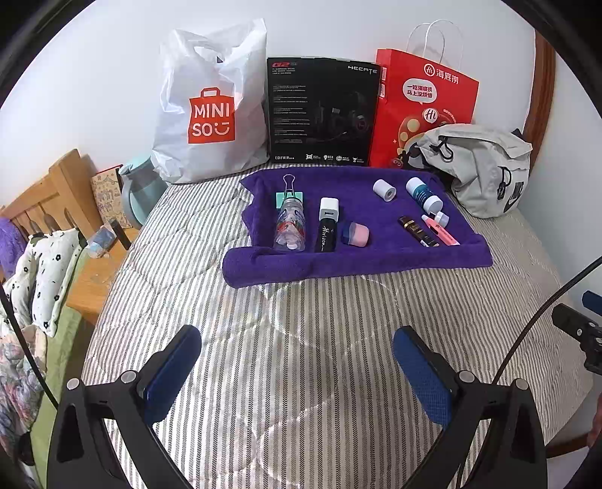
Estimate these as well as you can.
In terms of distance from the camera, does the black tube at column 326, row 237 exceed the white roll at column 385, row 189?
Nope.
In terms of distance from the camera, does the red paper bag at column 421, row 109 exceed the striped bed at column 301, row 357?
Yep.
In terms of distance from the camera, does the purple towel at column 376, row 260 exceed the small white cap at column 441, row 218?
Nope.
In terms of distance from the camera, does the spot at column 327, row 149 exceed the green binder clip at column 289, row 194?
Yep.
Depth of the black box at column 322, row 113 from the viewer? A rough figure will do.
38 cm.
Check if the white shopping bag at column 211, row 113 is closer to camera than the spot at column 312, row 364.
Nope.
